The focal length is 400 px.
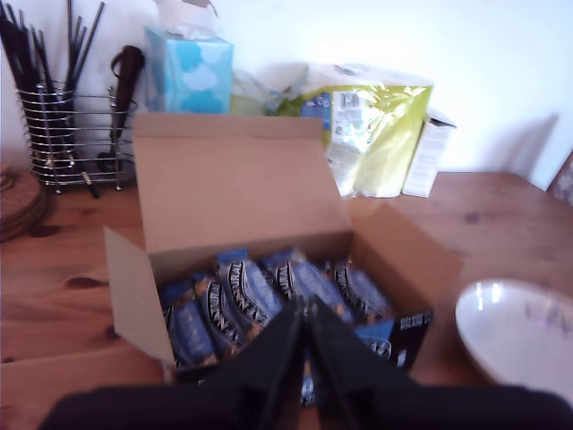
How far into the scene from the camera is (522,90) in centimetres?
86.9

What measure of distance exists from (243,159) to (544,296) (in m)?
0.40

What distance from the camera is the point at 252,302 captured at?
1.191 ft

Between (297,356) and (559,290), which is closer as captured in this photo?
(297,356)

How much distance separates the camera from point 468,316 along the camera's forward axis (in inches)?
18.21

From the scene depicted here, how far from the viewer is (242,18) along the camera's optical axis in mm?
634

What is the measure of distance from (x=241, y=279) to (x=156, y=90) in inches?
13.94

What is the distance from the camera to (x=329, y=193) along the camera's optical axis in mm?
476

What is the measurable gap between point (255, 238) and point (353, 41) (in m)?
0.46

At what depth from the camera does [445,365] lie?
0.42 metres

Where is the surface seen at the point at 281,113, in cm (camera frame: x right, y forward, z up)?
(-1.8, 67.2, 17.7)

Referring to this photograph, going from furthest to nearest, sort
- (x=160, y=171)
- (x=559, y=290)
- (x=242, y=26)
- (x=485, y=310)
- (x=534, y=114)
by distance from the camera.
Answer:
1. (x=534, y=114)
2. (x=242, y=26)
3. (x=559, y=290)
4. (x=485, y=310)
5. (x=160, y=171)

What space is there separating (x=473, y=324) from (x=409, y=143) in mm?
379

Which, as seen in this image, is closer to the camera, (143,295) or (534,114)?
(143,295)

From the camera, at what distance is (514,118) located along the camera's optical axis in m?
0.91

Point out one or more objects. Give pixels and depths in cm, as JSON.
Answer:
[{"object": "open carton box", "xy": [224, 193], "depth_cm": 42.9}]

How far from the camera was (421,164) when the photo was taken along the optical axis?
0.78 metres

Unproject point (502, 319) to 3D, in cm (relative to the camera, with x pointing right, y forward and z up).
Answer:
(24.6, 47.7, -11.6)
